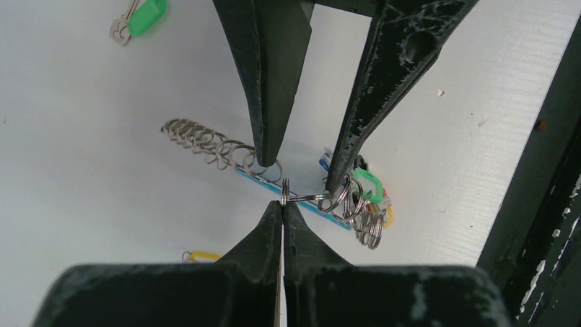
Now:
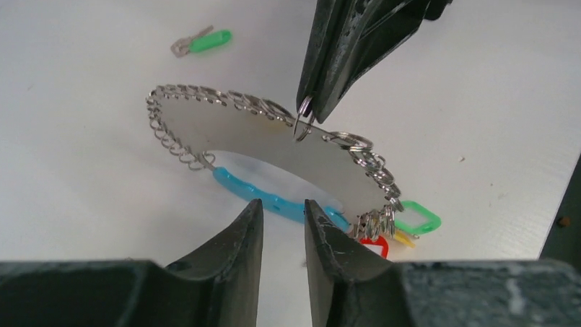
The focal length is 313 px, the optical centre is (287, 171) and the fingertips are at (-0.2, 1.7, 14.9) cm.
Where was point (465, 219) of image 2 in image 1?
[448, 153]
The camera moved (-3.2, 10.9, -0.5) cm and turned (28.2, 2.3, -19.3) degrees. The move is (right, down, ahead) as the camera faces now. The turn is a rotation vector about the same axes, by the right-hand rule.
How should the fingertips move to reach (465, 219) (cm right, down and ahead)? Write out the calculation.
In image 1: (448, 153)
Lens distortion: small
Without the rotation = (448, 153) rotated by (-28.2, -2.3, 19.3) degrees = (423, 375)
Shift in y = 375 - 219 = 156 px
Pixels from centre = 375 - 171 = 204 px
Depth = (focal length * move down - pixels from centre * move ahead) / shift = (313 * 10.9 - 204 * (-0.5)) / 156 = (3411.7 - (-102)) / 156 = 3513.7 / 156 = 22.5 cm
Right of the camera = (x - centre x) * depth / focal length = (465 - 287) * 22.5 / 313 = 12.8 cm
Down from the camera = (y - centre y) * depth / focal length = (219 - 171) * 22.5 / 313 = 3.5 cm
From the fingertips = (right, down, depth) - fingertips = (12.8, 3.5, 22.5) - (-0.2, 1.7, 14.9) = (13.0, 1.8, 7.6) cm
Between the fingers? no
